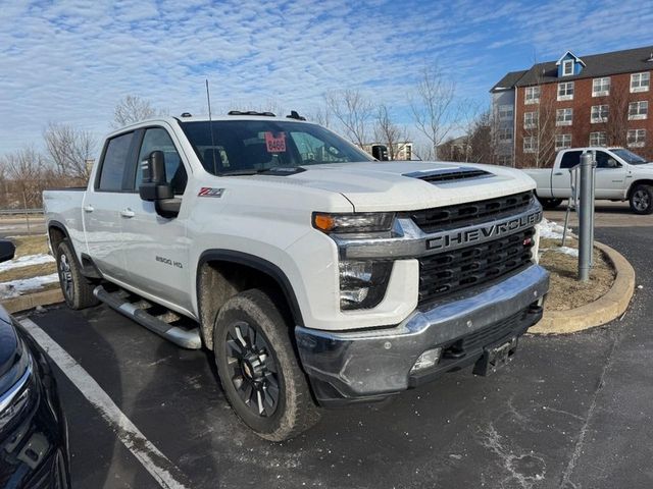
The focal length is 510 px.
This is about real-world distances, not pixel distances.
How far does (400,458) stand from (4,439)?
1.94 m

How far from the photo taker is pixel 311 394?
276 cm

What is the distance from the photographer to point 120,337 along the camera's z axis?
4988mm

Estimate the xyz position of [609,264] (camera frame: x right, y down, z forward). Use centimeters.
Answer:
(366, 26, 656)

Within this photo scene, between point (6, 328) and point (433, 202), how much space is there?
1959 millimetres

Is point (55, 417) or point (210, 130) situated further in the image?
point (210, 130)

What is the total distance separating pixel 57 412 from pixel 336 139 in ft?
10.3

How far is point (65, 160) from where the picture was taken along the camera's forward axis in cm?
3328

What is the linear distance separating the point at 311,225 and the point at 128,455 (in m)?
1.76

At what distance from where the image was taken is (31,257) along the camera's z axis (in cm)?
993

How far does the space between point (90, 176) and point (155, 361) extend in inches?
86.5

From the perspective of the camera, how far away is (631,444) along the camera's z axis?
285 centimetres

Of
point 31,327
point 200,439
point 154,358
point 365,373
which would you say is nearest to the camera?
point 365,373

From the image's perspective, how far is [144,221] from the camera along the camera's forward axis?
12.7 ft

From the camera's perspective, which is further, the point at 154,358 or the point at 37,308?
the point at 37,308

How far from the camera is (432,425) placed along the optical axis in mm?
3123

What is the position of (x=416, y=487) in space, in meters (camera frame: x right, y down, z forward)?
(0.45, 1.22, 2.55)

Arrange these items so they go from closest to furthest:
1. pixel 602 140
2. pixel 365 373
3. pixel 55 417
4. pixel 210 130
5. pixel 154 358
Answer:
pixel 55 417, pixel 365 373, pixel 210 130, pixel 154 358, pixel 602 140

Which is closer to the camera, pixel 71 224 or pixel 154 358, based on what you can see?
pixel 154 358

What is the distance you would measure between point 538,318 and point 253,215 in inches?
75.0

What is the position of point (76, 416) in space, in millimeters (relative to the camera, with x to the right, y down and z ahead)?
(-1686, 1157, 3414)

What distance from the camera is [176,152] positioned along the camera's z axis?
367 centimetres

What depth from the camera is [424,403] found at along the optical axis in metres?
3.38
